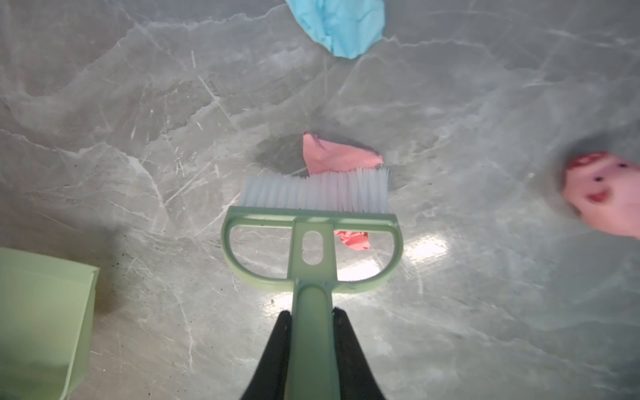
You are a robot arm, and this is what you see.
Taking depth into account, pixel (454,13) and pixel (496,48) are 3 cm apart.
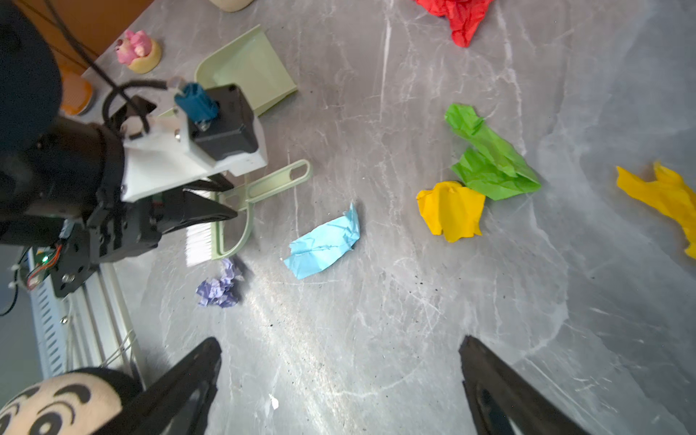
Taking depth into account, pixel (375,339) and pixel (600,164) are 24 cm apart.
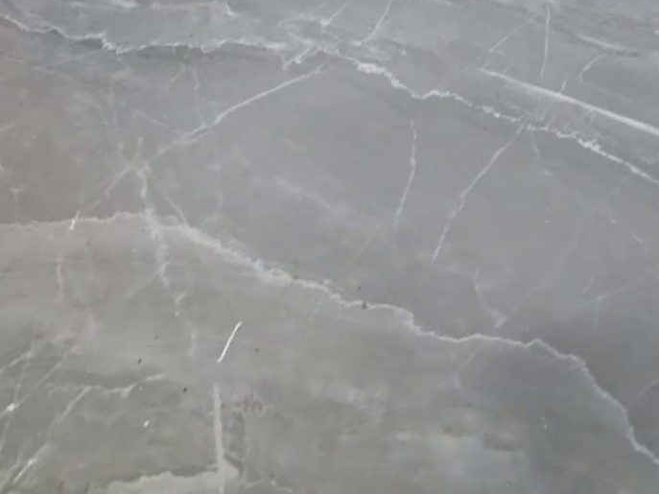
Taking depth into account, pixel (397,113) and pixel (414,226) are 5 cm apart.
